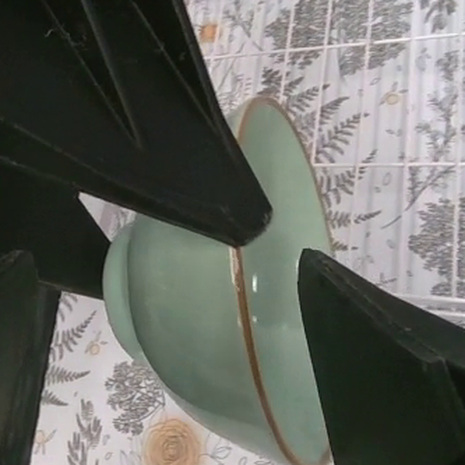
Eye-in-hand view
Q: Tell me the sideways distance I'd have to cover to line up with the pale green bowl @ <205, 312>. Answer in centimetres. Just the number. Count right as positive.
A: +1.0
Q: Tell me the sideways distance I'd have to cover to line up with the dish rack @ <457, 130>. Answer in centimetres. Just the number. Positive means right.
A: +18.4
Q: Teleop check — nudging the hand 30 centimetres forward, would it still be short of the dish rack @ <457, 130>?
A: no
